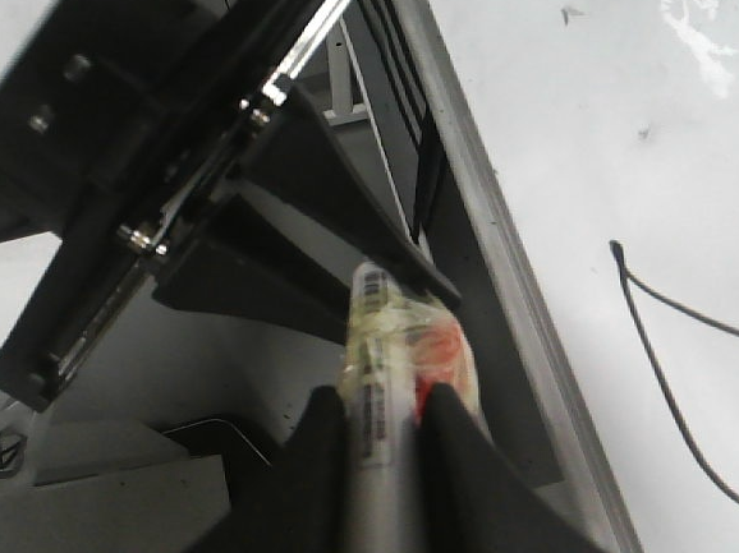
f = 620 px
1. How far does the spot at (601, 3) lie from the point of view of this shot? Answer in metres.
Somewhere near 0.265 metres.
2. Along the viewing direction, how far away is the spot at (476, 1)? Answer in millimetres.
Looks like 317 millimetres.
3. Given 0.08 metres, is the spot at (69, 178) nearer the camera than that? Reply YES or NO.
NO
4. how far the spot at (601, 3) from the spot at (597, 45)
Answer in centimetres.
They're about 1.8 centimetres apart.
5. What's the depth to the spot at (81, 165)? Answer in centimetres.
Somewhere near 13.8 centimetres.
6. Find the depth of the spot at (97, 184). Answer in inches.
Roughly 5.4 inches.
